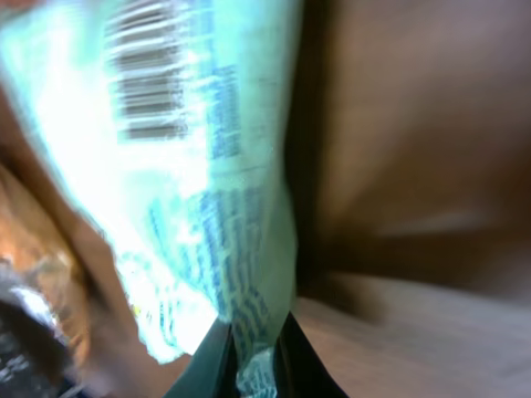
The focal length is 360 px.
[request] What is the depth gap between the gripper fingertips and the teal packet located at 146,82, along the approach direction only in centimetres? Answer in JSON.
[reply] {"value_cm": 2.2}
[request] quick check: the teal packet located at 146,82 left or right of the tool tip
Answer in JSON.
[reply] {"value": "left"}
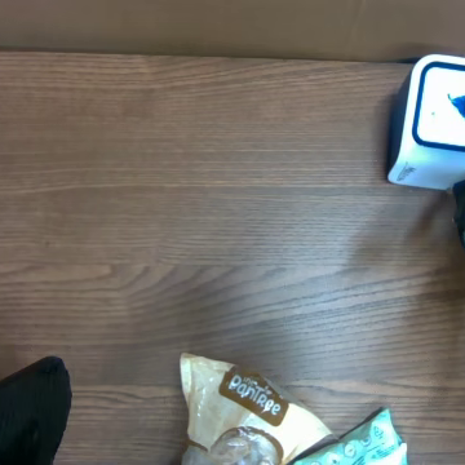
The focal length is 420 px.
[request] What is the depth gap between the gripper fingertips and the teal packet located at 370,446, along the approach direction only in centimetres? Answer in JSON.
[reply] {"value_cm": 20.1}
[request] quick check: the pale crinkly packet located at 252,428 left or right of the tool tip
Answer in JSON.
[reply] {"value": "left"}
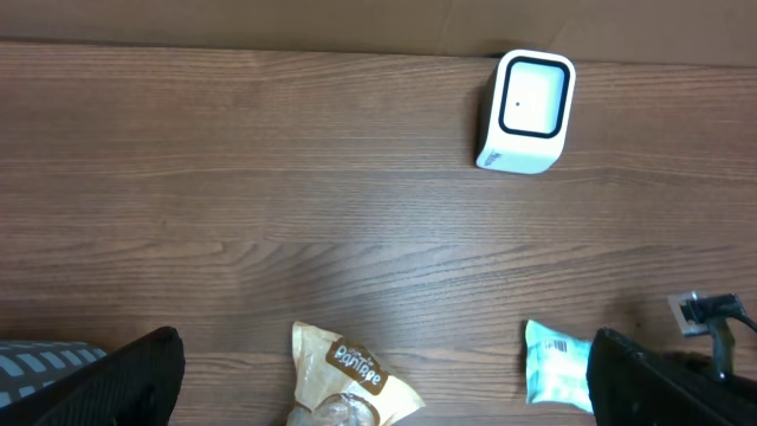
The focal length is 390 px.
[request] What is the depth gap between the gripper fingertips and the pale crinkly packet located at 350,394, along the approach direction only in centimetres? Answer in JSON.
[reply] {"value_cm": 19.3}
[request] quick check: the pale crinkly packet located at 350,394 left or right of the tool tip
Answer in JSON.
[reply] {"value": "left"}
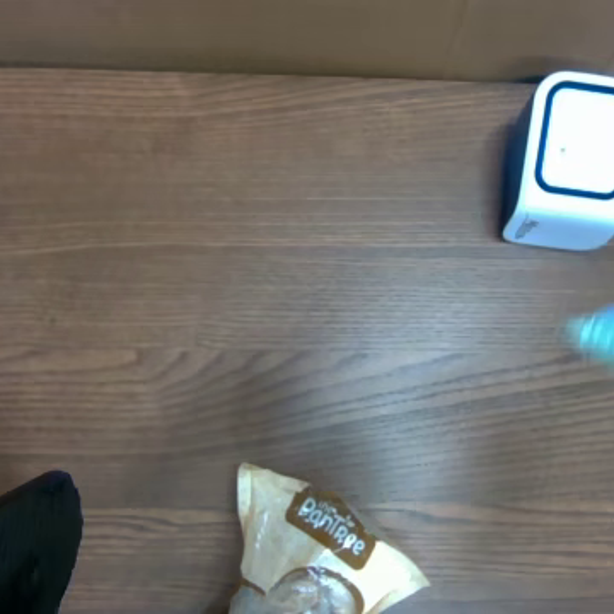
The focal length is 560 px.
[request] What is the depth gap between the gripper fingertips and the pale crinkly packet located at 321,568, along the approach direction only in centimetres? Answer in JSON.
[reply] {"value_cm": 19.2}
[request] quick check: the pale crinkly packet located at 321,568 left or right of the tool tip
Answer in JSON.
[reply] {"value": "left"}
